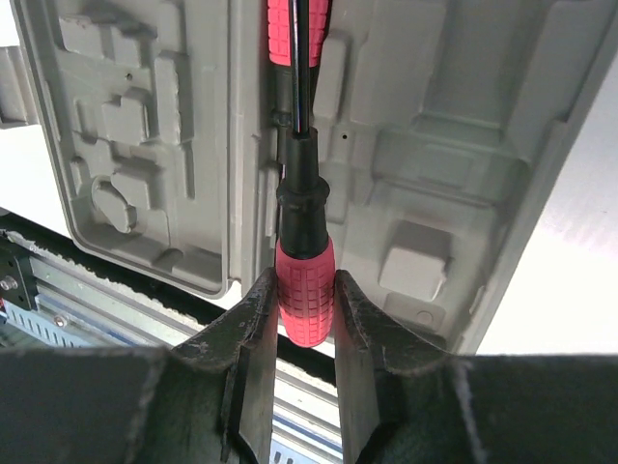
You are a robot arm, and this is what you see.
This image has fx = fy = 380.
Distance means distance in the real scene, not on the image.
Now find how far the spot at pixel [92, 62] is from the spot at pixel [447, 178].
approx. 18.5 centimetres
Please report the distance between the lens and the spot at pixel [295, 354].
approx. 25.4 centimetres
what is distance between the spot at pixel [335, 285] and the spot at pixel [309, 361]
approx. 13.4 centimetres
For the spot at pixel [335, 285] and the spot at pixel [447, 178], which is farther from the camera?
the spot at pixel [447, 178]
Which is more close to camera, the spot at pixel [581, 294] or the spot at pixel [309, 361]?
the spot at pixel [581, 294]
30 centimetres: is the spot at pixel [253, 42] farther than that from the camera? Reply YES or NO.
NO
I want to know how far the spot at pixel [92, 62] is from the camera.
approx. 19.2 centimetres
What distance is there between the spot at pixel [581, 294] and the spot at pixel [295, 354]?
approx. 16.7 centimetres
